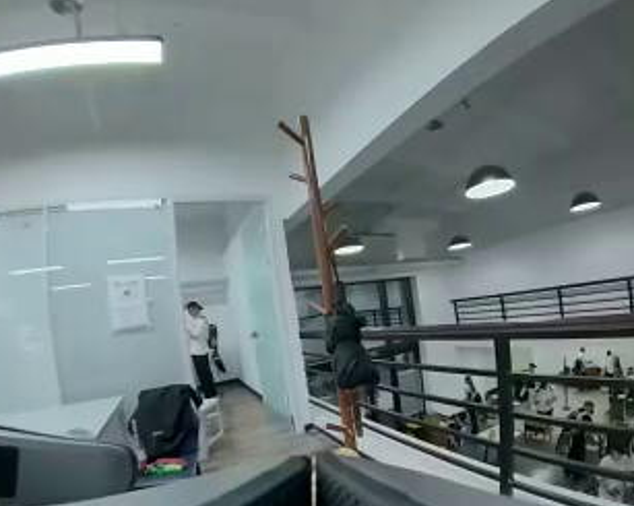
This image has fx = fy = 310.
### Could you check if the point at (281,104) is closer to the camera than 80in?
No.

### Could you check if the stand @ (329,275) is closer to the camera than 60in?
Yes.

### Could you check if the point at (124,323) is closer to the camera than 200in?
Yes.

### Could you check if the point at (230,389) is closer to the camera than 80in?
No.

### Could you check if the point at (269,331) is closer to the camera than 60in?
No.

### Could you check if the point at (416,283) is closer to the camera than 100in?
No.

